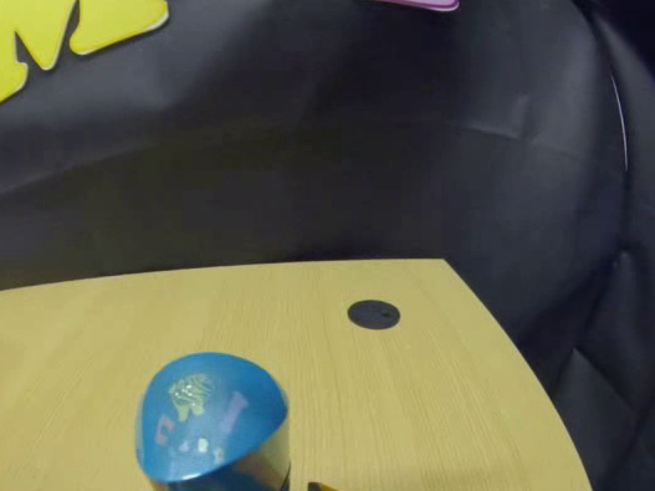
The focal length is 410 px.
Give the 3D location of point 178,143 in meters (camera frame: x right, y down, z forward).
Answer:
(-0.192, -0.171, 0.530)

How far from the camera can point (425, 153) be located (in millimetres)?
565

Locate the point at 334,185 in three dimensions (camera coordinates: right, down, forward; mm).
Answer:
(13, -96, 572)

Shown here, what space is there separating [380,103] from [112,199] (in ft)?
1.351

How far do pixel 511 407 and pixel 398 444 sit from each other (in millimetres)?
115

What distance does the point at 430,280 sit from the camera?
0.532m

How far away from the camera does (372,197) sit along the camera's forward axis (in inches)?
22.95

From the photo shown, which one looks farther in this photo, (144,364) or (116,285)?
(116,285)

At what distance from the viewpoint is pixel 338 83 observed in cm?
51.8

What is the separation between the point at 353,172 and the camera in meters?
0.566

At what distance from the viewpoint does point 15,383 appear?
0.309 m

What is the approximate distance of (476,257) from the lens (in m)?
0.631

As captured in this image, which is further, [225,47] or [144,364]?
[225,47]

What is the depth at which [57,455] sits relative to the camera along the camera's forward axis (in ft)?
0.741

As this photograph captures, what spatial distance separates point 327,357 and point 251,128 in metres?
0.353

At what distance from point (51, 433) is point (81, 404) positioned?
44mm

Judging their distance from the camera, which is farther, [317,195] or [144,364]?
[317,195]

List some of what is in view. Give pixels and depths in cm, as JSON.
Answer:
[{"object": "blue-capped bottle", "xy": [220, 466], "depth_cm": 6.8}]
